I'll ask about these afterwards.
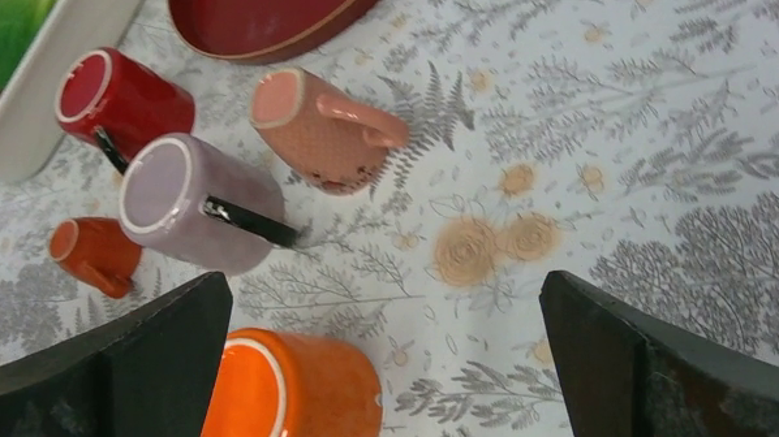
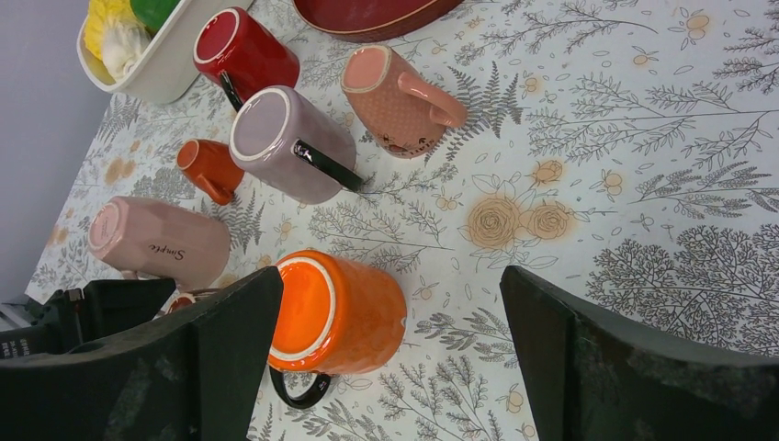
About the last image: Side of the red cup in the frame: left.
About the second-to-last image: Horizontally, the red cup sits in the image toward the left.
